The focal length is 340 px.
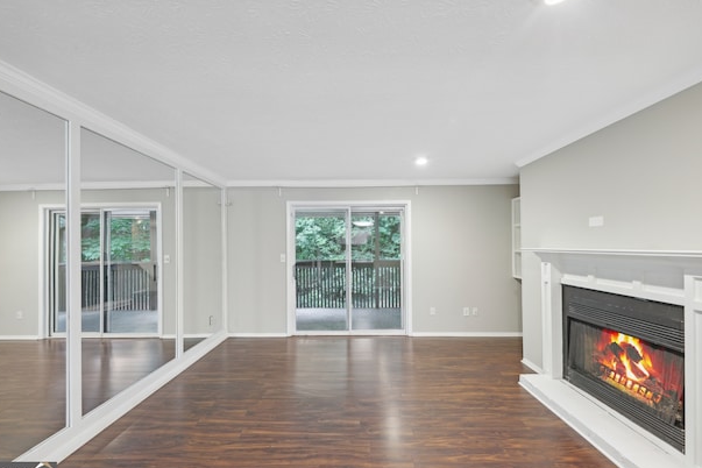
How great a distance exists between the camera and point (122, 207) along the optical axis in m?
3.29

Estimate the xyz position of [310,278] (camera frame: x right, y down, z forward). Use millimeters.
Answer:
(-644, 712, 5343)

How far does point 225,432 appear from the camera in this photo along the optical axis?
8.38 feet

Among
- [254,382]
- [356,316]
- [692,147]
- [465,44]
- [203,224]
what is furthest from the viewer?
[356,316]

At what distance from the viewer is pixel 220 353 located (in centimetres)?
443

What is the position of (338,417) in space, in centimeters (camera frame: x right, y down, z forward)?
(-11, 150, 276)

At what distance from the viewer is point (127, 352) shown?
11.1ft

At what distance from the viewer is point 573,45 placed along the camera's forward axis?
1665 mm

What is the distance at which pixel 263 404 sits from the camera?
9.82 feet

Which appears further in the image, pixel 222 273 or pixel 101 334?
pixel 222 273

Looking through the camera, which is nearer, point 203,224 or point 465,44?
point 465,44

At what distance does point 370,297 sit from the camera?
5.35 m

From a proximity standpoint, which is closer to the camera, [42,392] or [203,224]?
[42,392]

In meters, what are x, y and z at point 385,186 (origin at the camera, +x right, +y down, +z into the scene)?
(0.54, -0.72, 5.23)

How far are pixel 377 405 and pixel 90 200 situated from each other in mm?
2847

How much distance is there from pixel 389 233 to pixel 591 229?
2859 millimetres

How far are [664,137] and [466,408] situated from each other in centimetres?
246

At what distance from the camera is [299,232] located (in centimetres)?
536

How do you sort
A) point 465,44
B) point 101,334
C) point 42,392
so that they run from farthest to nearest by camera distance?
point 101,334 > point 42,392 > point 465,44

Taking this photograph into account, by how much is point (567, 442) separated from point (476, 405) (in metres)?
0.70

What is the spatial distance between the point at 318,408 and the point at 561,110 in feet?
10.1

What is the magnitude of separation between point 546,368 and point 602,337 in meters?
0.70

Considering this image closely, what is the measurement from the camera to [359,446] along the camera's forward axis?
93.0 inches
